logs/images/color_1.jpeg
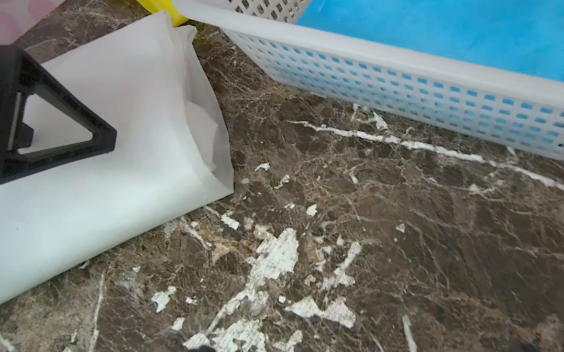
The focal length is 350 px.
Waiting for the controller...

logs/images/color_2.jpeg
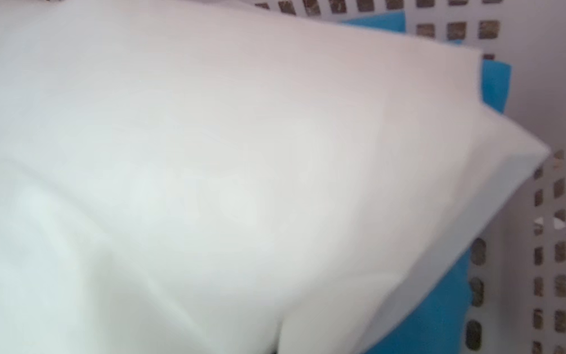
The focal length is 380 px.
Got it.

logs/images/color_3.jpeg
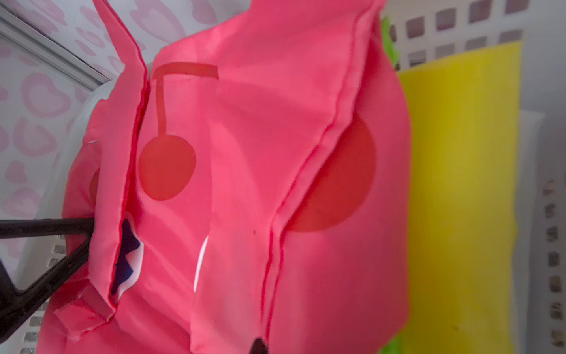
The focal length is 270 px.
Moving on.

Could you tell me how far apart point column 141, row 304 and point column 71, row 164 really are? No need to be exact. ~13 cm
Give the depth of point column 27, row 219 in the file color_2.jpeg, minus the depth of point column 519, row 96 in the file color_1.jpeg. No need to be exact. -7 cm
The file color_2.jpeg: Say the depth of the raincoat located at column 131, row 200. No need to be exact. ~8 cm
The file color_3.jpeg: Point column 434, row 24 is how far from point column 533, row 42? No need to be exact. ~3 cm
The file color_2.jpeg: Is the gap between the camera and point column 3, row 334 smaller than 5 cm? No
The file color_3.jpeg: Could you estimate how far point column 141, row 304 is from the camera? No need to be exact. ~15 cm
